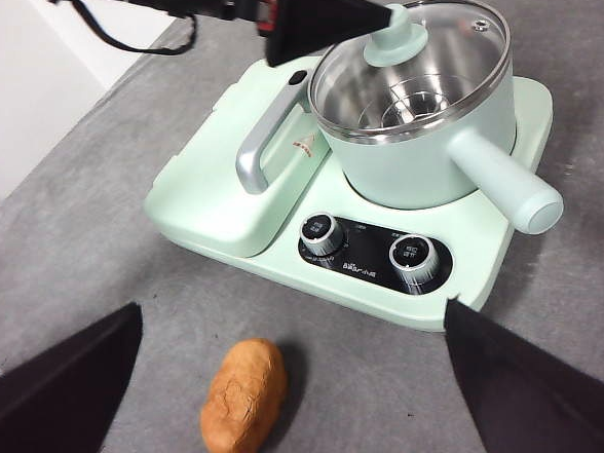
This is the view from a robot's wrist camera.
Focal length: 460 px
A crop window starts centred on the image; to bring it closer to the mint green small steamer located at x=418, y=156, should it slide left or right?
Right.

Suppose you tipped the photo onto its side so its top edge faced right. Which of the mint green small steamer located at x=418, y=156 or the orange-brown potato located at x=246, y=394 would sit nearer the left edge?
The orange-brown potato.

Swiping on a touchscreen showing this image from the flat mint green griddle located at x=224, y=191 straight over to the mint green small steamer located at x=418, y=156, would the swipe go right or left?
Right.

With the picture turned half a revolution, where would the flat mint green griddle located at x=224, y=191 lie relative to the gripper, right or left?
Right.

